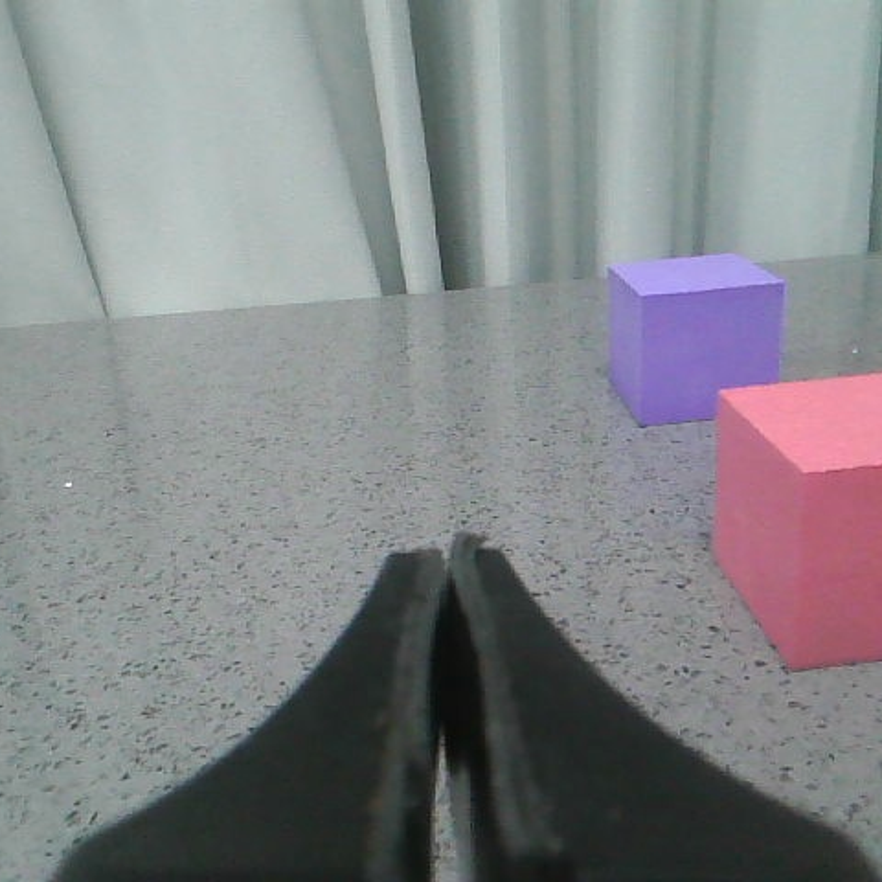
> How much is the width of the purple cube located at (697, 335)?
Approximately 7.9 centimeters
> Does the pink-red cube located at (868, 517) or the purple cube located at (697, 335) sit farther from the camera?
The purple cube
